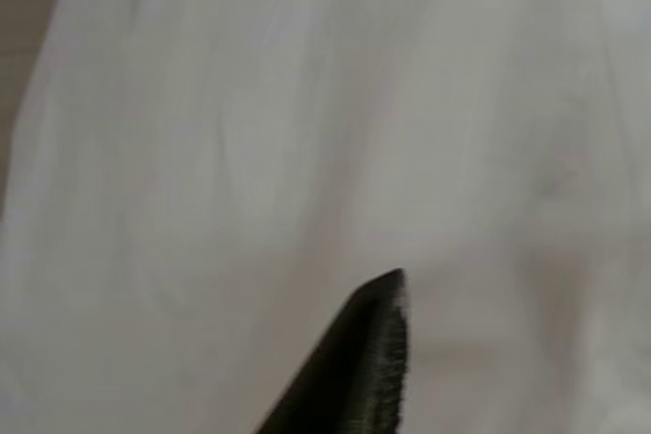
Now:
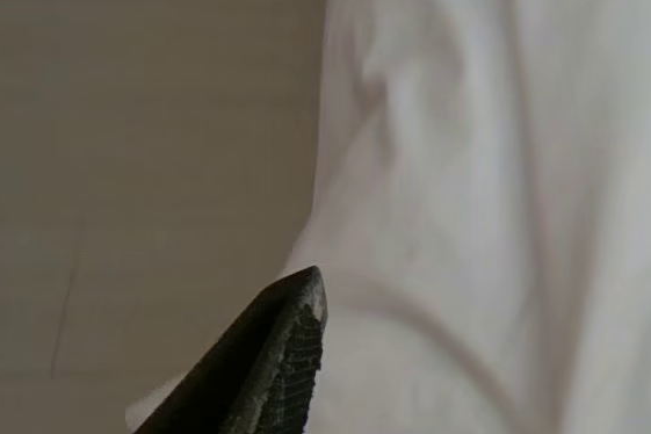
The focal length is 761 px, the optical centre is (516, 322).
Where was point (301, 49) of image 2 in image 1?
out of view
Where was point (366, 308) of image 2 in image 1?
[143, 175]
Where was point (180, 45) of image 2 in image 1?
out of view
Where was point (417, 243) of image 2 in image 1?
[199, 60]
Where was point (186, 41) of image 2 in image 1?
out of view
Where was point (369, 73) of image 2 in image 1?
out of view
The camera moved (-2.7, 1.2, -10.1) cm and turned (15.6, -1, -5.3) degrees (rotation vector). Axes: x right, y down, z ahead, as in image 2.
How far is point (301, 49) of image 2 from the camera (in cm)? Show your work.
Match in image 1: out of view, so can't triangulate
Depth ≈ 104.1 cm
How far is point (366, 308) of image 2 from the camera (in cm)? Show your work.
Match in image 1: (143, 175)
Lens distortion: small
Corrected for the turn = (143, 175) rotated by (-15.6, 1, 5.3) degrees = (172, 352)
Shift in x = 172 - 366 = -194 px
Pixels from centre = 172 - 516 = -344 px
Depth = (focal length × move right - pixels from centre × move ahead) / shift = (761 × (-2.7) - (-344) × (-10.1)) / (-194) = (-2054.7 - 3474.4) / (-194) = -5529.1 / (-194) = 28.5 cm
